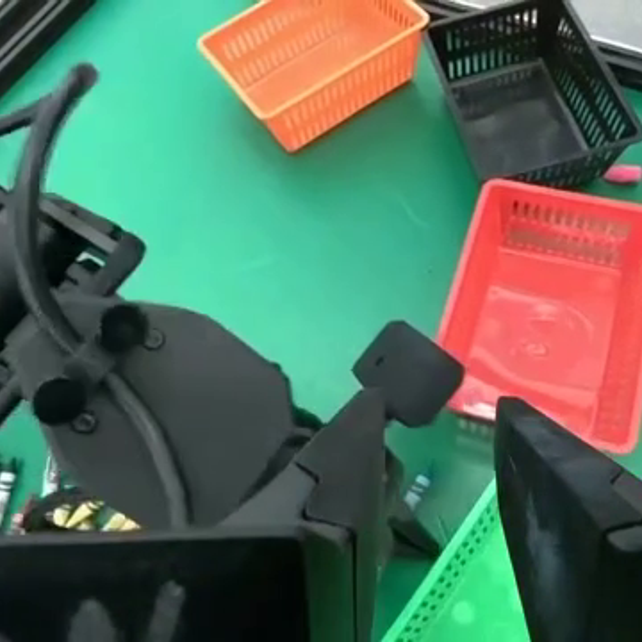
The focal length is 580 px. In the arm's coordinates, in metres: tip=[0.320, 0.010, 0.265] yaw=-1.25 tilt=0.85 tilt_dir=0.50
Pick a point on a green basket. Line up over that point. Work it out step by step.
Green basket: pixel (462, 607)
Going straight down, the gripper lands at: (491, 556)
Gap right in the picture ≈ -0.017 m
Gap up in the picture ≈ -0.025 m
Picture right, in the arm's axes = (cos(yaw), sin(yaw)) = (cos(-1.25), sin(-1.25)) = (0.315, -0.949)
Picture up, in the arm's axes = (-sin(yaw), cos(yaw)) = (0.949, 0.315)
Move = gap right × picture right + gap up × picture up = -0.017 × (0.315, -0.949) + (-0.025) × (0.949, 0.315) = (-0.029, 0.008) m
Goal = tip + move = (0.320, 0.010) + (-0.029, 0.008) = (0.291, 0.018) m
Length of the move = √((-0.029)² + 0.008²) = 0.030 m
Lined up to begin with (within 0.02 m)? 0.030 ≥ 0.02, so no
